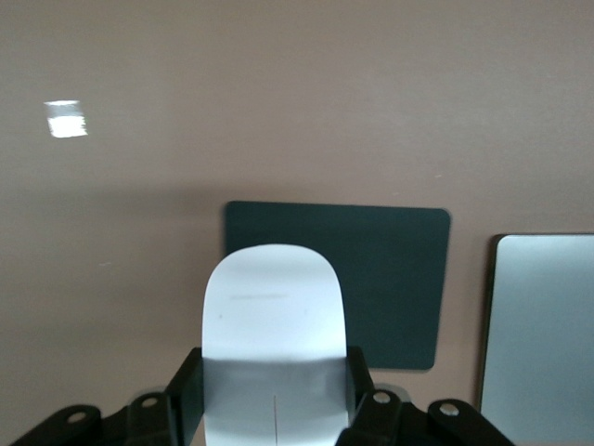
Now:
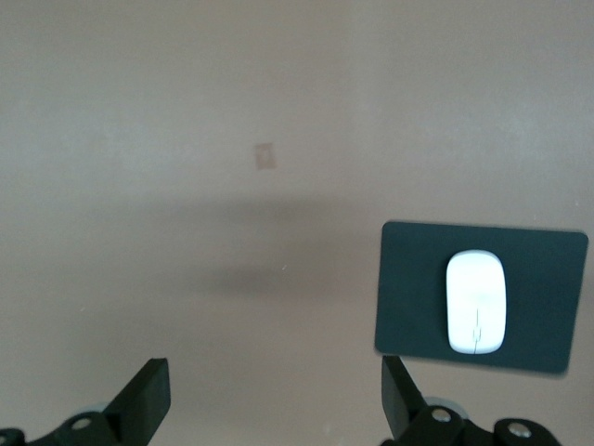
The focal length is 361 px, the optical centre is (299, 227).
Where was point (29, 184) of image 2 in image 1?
out of view
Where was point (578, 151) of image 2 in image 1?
[437, 113]
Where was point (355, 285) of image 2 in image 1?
[193, 281]
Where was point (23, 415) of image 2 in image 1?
out of view
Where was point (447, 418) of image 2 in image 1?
on the gripper
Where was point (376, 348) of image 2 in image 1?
hidden
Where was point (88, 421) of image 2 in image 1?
on the gripper
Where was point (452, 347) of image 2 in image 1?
hidden
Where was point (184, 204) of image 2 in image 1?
out of view
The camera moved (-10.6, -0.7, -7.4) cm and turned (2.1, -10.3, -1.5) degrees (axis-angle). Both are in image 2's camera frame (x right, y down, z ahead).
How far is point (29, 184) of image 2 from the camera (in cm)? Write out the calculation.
Same point in image 1: out of view, so can't triangulate
Depth by eye ≈ 48.8 cm
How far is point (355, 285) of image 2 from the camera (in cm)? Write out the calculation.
Same point in image 1: (193, 281)
Lens distortion: small
With the camera's turn undone = (193, 281) rotated by (-2.1, 10.3, 1.5) degrees = (259, 291)
Shift in x = 259 - 355 = -96 px
Pixels from centre = 259 - 299 = -40 px
Depth = (focal length × move right - pixels from centre × move ahead) / shift = (361 × (-10.6) - (-40) × (-7.4)) / (-96) = (-3826.6 - 296) / (-96) = -4122.6 / (-96) = 42.9 cm
